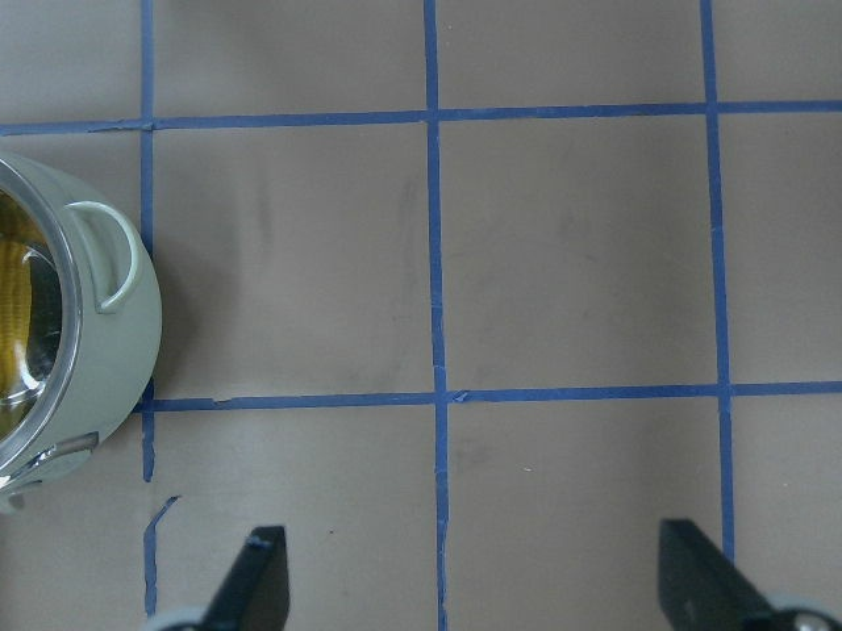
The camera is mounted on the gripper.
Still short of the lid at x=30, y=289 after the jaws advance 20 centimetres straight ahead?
yes
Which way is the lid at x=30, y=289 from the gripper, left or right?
left
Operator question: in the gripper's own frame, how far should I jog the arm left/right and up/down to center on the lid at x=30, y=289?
left: 31.3 centimetres, then up: 4.7 centimetres
